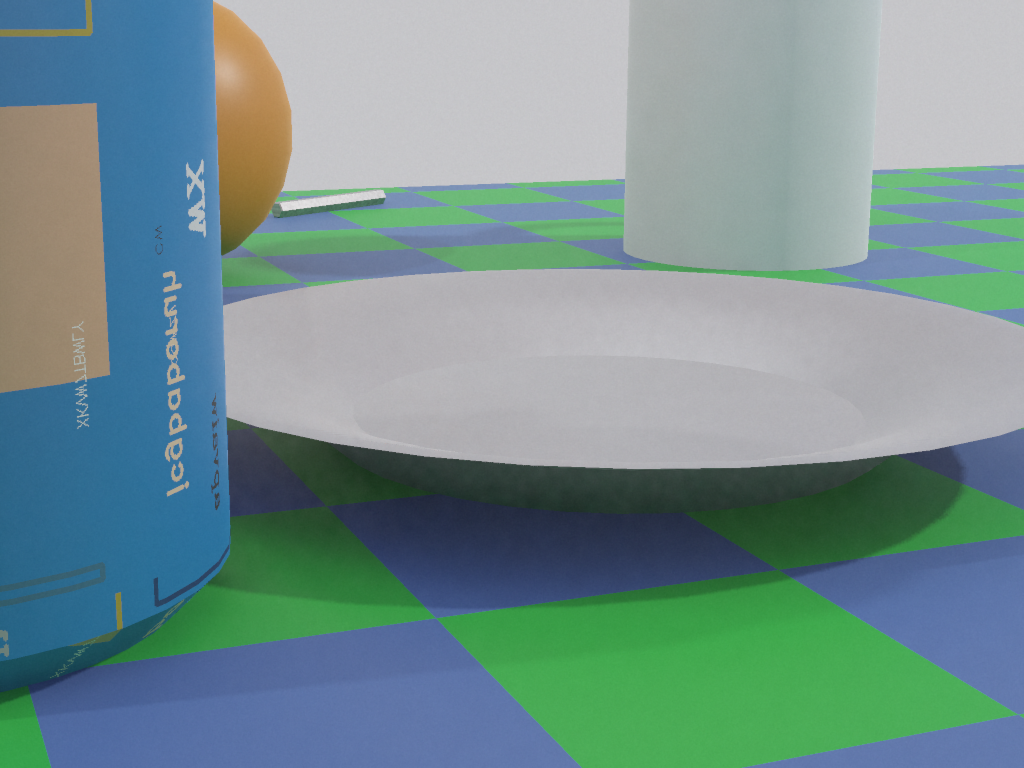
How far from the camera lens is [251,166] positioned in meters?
0.414

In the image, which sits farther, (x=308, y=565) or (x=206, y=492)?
(x=308, y=565)

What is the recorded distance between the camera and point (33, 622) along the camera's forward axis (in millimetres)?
168

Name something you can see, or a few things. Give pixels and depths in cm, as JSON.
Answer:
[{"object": "plate", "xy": [619, 383], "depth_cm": 30.0}, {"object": "mug", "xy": [751, 132], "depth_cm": 44.6}]

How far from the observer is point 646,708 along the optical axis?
0.171 meters

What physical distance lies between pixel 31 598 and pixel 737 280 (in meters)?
0.207

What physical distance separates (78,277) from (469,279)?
18.4 cm

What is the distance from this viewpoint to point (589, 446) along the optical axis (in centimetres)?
25.7

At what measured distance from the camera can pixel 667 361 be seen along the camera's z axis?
0.319 metres

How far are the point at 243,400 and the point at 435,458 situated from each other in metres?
0.035

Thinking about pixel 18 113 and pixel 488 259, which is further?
pixel 488 259

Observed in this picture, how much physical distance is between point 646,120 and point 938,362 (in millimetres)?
195

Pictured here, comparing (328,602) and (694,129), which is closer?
(328,602)

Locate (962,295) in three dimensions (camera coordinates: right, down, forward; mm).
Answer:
(117, -23, 418)

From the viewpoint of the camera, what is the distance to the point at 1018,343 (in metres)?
0.284

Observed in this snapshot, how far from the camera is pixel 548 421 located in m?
0.272

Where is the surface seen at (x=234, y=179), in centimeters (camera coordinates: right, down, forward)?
(-7.0, -5.2, 41.0)

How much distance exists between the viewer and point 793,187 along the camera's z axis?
450 mm
